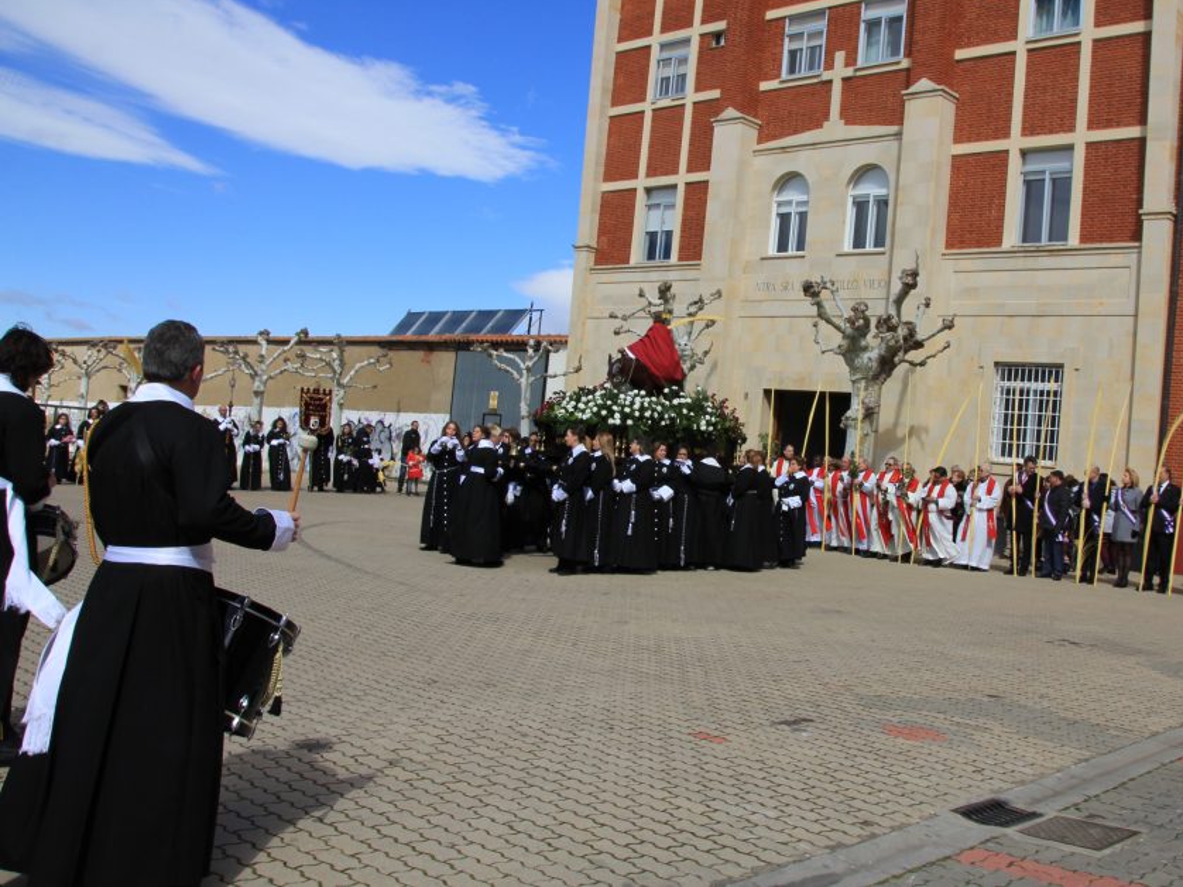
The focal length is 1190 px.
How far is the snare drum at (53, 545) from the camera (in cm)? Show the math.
Edge pixels: (49, 504), (56, 584)
Real size ≈ 37.9 cm
Size in the image = √((56 - 49)² + (584 - 504)²) = 80 px
Distance = focal length · real size / size in the image = 1190 · 37.9 / 80 = 563.8 cm
